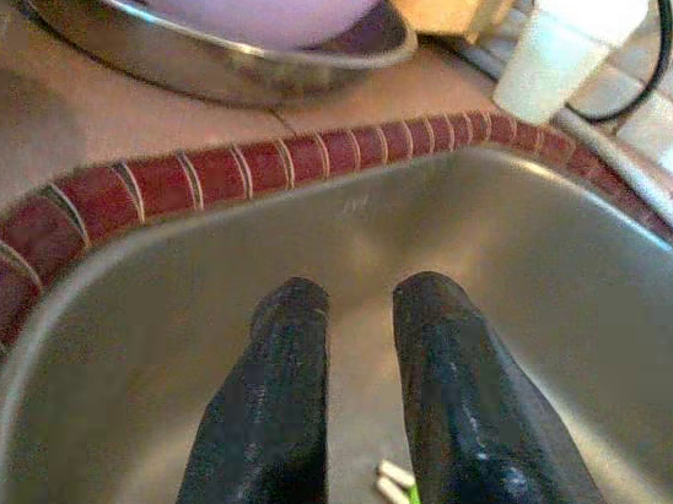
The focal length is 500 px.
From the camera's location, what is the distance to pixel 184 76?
0.165 m

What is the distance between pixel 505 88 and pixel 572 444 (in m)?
0.273

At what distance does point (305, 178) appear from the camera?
183 mm

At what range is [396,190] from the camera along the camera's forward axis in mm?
240

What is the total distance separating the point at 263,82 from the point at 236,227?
0.051 metres

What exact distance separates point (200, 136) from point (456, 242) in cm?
19.0

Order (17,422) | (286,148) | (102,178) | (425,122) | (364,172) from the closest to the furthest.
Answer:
(17,422), (102,178), (286,148), (364,172), (425,122)

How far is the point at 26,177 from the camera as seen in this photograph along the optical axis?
0.393 ft

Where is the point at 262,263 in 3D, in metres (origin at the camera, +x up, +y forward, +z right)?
(-0.004, 0.194, -0.029)

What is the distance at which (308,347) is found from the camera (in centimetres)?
7.3

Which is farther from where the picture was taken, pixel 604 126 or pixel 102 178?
pixel 604 126

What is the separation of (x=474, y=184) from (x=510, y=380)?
234 mm

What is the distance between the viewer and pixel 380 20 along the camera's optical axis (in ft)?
0.750

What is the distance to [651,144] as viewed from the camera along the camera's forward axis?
0.343 meters

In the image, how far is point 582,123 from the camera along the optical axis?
0.307 metres

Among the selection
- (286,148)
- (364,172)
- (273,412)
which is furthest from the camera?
(364,172)

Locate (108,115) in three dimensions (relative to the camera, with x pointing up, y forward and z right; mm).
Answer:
(42, 151, -71)

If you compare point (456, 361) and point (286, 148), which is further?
point (286, 148)

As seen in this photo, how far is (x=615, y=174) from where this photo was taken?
29.8 centimetres

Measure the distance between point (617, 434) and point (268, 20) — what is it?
31.3 cm

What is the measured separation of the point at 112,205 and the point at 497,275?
0.253 m

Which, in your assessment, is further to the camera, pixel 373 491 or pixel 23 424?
pixel 373 491

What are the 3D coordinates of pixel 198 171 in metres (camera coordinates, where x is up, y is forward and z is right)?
(0.025, 0.152, -0.043)
